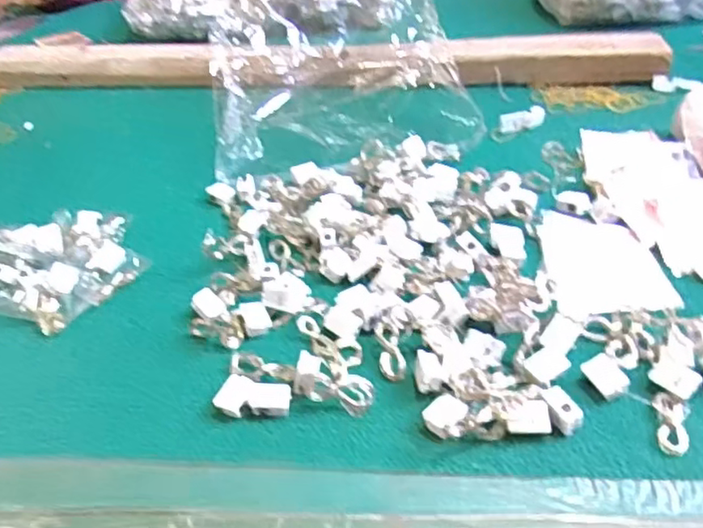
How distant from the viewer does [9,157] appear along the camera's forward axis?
0.798m

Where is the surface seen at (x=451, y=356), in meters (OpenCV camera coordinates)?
(0.072, 0.067, 0.461)

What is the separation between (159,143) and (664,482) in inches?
25.61

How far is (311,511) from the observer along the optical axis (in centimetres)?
39.2

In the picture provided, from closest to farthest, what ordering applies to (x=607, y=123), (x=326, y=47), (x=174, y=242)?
(x=174, y=242) < (x=607, y=123) < (x=326, y=47)

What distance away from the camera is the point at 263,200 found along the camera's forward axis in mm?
668

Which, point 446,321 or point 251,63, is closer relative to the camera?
point 446,321

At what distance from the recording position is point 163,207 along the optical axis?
67.8 centimetres

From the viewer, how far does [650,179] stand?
62.0cm

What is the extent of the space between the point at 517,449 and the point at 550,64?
0.590 metres

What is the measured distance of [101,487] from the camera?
41.3 cm

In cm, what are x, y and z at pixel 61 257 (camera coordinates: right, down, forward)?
(-27.8, -0.6, 59.1)

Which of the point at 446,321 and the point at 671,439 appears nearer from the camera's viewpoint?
the point at 671,439

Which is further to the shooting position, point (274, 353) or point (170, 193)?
point (170, 193)

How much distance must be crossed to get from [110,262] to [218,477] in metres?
0.269

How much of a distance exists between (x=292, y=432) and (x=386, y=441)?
0.066 metres

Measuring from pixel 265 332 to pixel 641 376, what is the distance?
0.282 metres

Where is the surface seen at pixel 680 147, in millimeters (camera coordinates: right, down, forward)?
(336, -119, 663)

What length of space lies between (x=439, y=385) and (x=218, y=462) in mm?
162

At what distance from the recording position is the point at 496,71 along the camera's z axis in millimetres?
855

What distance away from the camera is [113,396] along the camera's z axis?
1.559 feet

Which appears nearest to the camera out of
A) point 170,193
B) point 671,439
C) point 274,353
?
point 671,439

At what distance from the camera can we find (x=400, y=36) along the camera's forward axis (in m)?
0.852
